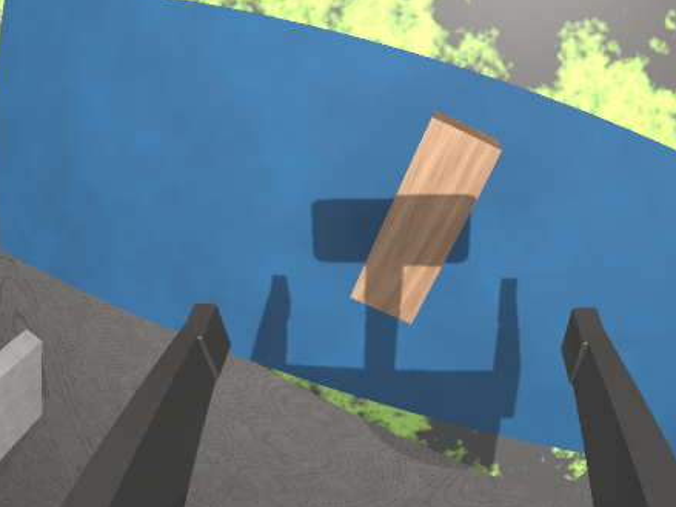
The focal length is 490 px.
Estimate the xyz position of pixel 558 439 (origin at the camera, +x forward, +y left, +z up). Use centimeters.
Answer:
(28.8, -14.3, -12.7)

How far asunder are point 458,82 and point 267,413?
1.547 m

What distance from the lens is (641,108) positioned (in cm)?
20.2

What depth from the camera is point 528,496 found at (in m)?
1.516

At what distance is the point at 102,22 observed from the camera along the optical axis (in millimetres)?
249

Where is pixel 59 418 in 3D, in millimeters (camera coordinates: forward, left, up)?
(1987, 1339, -763)

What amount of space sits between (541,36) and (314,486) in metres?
1.809

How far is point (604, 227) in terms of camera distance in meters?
0.228

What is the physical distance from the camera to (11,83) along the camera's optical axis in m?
0.281

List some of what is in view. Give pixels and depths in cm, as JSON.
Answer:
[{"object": "block", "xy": [427, 216], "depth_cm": 21.9}]

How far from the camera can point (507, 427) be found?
0.958 ft

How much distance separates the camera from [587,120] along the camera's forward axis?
210 mm

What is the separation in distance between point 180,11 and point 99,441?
7.319 feet

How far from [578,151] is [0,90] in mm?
377

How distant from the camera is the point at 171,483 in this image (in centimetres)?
11.5
